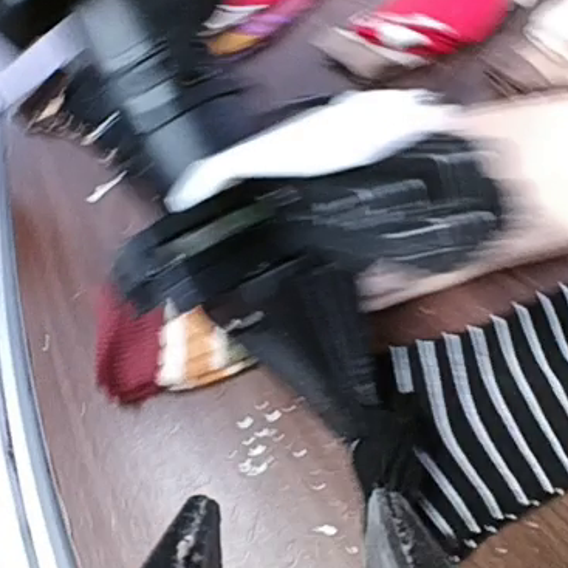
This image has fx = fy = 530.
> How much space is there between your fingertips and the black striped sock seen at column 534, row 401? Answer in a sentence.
The separation between the fingertips and the black striped sock seen at column 534, row 401 measures 5.0 in.
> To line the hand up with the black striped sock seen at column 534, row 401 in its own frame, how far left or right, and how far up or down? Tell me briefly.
Shift 3.7 in to the right and 1.6 in down.
